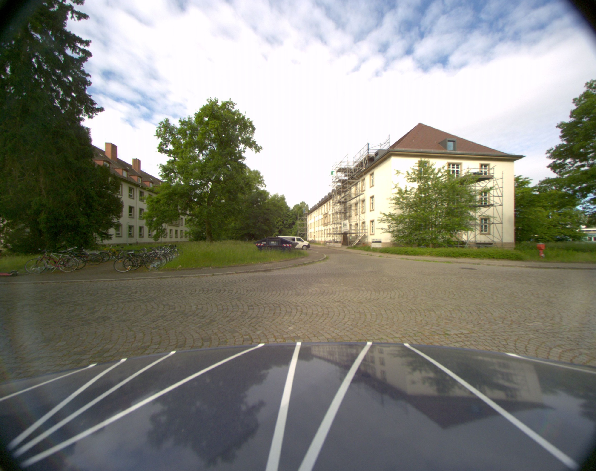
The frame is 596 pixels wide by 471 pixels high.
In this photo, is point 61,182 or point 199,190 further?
point 199,190

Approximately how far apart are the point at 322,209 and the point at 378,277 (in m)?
56.1

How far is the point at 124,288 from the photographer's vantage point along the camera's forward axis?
7315mm

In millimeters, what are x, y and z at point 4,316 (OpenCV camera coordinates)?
(-6510, 1725, 4618)

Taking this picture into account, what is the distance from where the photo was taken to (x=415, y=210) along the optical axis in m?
21.8

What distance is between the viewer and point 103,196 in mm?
18405

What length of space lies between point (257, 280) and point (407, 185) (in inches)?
951

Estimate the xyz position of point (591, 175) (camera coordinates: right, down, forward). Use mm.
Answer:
(23835, -5057, 17048)

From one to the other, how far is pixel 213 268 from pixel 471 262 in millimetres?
16884

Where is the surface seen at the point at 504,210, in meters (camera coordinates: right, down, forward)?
(26.46, -3.50, 26.94)

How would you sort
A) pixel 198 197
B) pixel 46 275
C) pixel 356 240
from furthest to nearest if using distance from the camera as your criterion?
pixel 356 240, pixel 198 197, pixel 46 275

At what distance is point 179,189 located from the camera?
26997 millimetres

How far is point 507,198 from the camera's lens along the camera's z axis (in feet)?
88.5

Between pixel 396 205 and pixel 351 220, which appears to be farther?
pixel 351 220

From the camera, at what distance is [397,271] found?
10.4 m

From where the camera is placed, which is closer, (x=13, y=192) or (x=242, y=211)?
(x=13, y=192)

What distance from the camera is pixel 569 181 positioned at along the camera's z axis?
17956 mm

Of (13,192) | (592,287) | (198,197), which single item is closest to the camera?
(592,287)

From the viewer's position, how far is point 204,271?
35.6 feet

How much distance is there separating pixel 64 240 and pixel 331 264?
17762 millimetres

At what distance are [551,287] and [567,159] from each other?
89.1 feet

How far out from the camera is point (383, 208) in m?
27.4

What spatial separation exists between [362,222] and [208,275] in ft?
93.8
